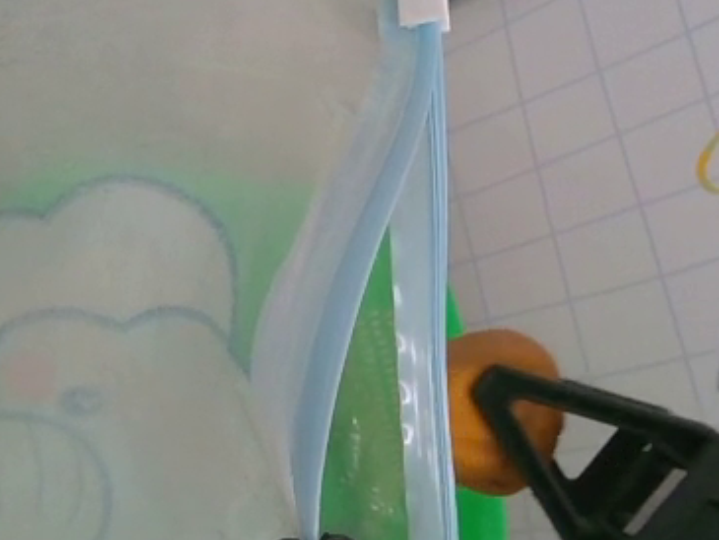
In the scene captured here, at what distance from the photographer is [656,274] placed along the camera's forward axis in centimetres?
73.4

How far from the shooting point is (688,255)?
72.2cm

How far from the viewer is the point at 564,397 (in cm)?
27.9

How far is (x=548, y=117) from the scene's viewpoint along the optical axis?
809 millimetres

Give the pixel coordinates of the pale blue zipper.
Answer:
(355, 270)

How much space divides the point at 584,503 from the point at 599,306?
0.51 m

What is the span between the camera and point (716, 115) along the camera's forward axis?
72.6cm

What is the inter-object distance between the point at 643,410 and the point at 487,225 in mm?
572

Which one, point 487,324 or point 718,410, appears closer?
point 718,410

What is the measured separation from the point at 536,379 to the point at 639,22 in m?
0.59

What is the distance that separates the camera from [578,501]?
273mm

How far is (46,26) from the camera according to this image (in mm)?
430

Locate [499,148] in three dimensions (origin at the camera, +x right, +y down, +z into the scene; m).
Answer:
(0.146, -0.126, 0.834)

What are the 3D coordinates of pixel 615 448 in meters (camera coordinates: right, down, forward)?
(0.092, 0.064, 0.282)

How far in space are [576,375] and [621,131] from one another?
23.9 cm

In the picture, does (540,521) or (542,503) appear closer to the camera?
(542,503)

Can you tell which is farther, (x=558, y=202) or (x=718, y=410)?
(x=558, y=202)

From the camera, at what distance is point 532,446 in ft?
0.92
